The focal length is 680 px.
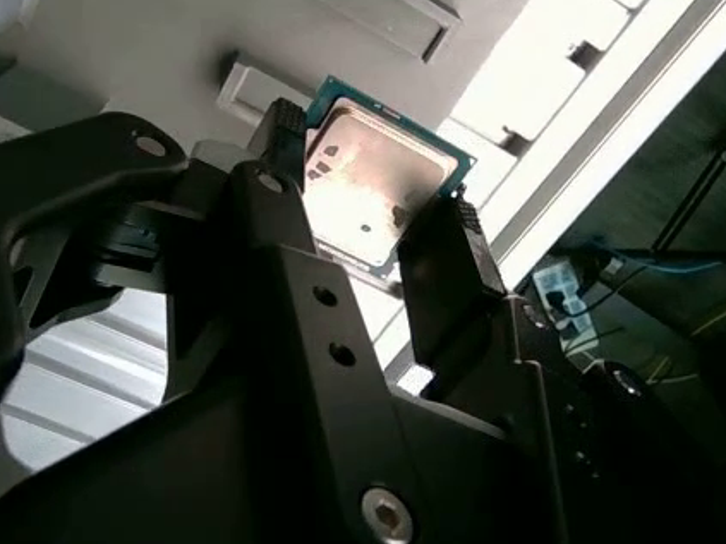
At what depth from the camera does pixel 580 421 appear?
3.87 inches

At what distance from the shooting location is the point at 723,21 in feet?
0.77

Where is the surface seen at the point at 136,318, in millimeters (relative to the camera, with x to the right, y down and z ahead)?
(-102, 21, 302)

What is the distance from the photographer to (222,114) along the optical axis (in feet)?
0.78

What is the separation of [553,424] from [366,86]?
0.17 meters

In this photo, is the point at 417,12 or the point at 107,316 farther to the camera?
the point at 107,316

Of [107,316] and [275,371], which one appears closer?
[275,371]

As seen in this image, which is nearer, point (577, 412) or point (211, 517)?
point (211, 517)

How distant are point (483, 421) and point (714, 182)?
125.7 centimetres

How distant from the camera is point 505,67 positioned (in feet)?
0.80

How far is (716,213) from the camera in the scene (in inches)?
48.51

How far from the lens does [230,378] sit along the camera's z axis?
0.268 feet

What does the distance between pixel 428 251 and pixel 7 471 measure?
0.333 feet

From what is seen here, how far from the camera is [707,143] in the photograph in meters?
1.18

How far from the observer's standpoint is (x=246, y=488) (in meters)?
0.07

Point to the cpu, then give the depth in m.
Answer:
[371,181], 0.151 m

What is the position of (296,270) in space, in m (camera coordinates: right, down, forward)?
(-0.009, 0.000, 0.090)

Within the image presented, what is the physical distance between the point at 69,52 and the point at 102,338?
13.7 cm
